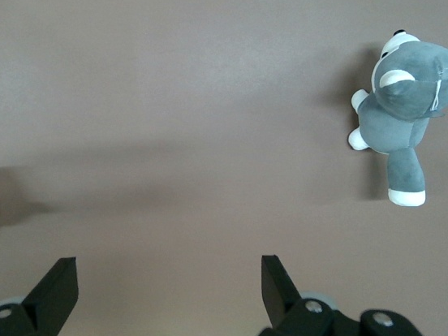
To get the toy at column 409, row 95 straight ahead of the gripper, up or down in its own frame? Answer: Move up.
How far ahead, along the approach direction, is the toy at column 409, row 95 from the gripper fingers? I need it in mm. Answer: Still 286 millimetres.
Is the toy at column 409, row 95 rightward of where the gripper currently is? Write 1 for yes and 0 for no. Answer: 1
